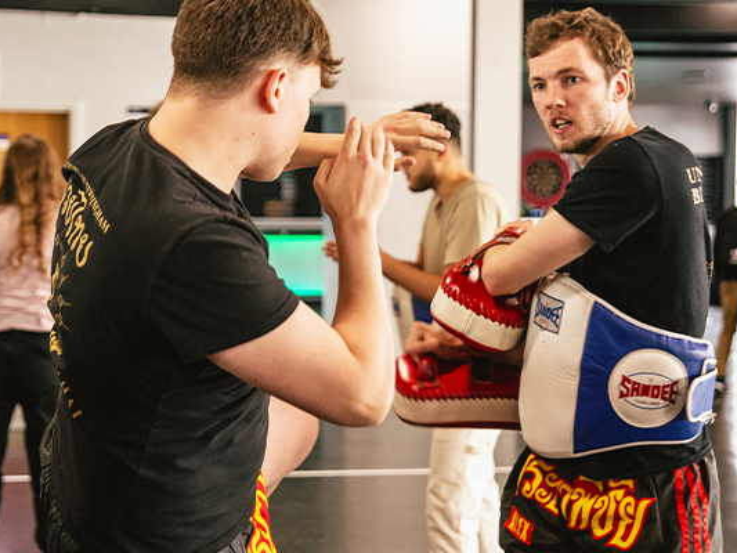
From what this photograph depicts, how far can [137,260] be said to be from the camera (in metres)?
0.81

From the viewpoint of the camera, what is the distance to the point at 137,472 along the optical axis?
884 millimetres

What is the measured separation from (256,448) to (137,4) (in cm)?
502

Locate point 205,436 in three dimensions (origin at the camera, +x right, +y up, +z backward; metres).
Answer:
(-0.21, -0.20, -0.90)

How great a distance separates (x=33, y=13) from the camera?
5.00 m

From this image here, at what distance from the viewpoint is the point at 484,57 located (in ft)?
16.8

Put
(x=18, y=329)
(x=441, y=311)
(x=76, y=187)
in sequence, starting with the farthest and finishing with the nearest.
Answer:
(x=18, y=329), (x=441, y=311), (x=76, y=187)

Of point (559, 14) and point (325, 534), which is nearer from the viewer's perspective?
point (559, 14)

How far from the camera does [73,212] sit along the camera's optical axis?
98 cm

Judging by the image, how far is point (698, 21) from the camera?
20.9ft

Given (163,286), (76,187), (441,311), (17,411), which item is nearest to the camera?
(163,286)

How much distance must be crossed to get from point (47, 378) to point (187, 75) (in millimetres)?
2212

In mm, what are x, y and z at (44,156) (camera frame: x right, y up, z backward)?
(-1266, 468, -2787)

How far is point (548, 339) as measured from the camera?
139cm

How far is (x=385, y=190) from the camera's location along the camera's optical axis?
0.98 metres

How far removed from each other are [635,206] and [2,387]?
2.45 metres

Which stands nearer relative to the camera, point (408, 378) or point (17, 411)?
point (408, 378)

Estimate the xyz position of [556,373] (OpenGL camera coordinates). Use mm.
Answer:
(363, -188, -1378)

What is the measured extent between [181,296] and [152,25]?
4874 mm

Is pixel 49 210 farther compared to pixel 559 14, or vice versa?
pixel 49 210

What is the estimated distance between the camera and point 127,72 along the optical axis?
513 centimetres

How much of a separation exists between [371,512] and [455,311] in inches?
85.3

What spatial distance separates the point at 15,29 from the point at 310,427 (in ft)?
15.8
